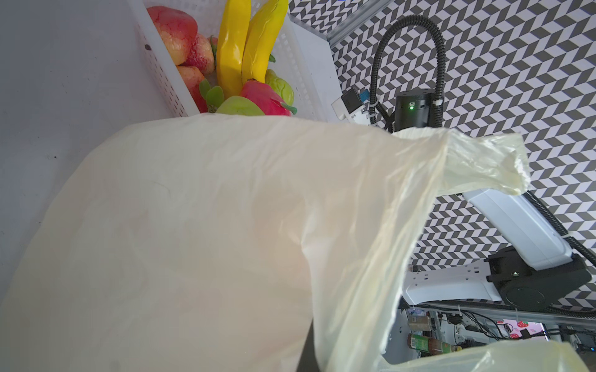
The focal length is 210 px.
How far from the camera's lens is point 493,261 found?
1.235 ft

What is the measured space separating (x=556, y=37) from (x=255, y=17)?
0.672m

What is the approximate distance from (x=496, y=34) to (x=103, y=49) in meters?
0.801

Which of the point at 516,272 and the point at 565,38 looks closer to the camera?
the point at 516,272

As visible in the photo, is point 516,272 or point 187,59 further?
point 516,272

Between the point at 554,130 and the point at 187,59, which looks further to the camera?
the point at 554,130

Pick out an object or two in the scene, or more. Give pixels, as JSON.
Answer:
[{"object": "bag", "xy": [210, 226]}]

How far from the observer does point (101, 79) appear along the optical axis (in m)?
0.255

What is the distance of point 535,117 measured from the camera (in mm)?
540

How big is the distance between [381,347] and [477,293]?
1.392ft

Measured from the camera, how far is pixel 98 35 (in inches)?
10.26

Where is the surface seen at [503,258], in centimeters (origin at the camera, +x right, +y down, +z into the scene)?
(31.3, 8.7, 35.8)

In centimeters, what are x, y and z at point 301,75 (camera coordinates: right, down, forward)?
(-3.6, -24.1, 41.9)

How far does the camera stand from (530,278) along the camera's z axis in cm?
31.1

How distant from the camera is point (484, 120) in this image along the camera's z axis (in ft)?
1.958

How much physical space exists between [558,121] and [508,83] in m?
0.145

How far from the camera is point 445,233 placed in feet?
2.416

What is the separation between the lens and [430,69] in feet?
2.065
